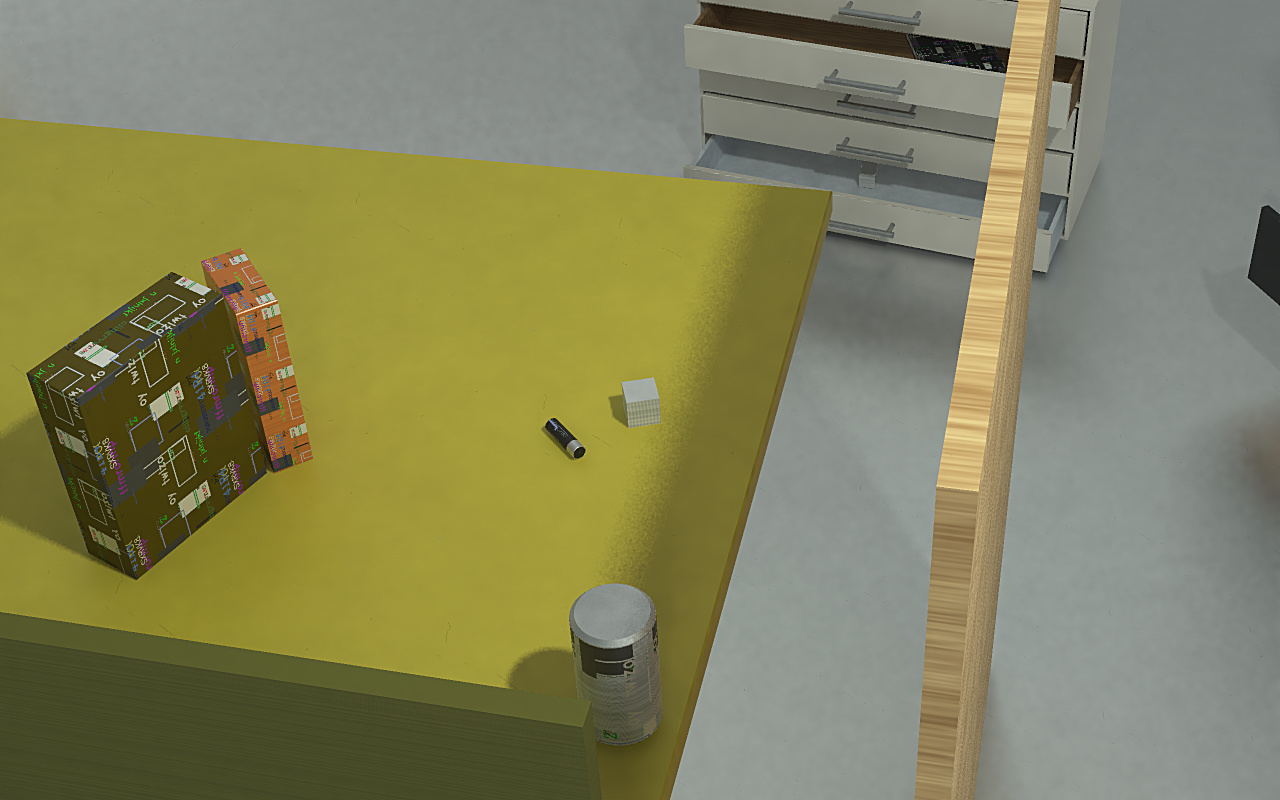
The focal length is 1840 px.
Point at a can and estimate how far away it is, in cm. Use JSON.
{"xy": [618, 662], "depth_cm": 137.9}
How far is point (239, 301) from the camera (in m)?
1.606
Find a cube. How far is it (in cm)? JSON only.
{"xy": [641, 402], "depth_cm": 171.8}
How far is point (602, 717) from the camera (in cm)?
142.4
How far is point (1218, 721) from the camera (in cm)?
236.5
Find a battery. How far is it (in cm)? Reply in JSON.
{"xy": [565, 438], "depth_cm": 170.9}
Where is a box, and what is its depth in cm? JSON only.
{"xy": [262, 358], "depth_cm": 163.2}
